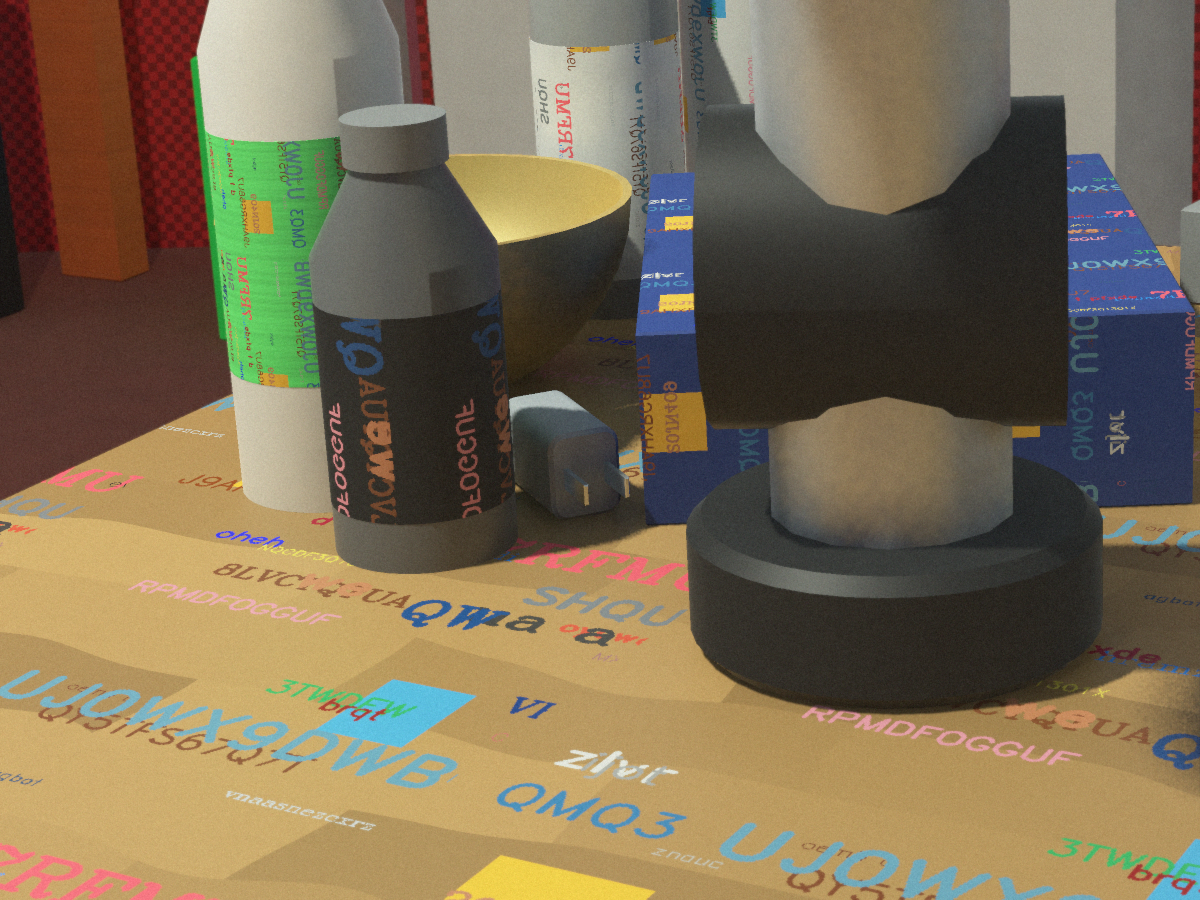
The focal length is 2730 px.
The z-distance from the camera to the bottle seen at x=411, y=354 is 75.5 centimetres.
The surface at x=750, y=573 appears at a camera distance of 67.4 centimetres.
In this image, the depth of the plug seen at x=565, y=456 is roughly 80.3 centimetres.
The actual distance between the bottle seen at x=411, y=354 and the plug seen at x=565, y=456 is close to 7.0 centimetres.
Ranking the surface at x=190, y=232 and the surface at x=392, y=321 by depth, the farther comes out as the surface at x=190, y=232.
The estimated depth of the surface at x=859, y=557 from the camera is 67.2 centimetres.
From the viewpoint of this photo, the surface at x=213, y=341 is 391.8 centimetres away.
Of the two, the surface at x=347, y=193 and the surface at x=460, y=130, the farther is the surface at x=460, y=130.
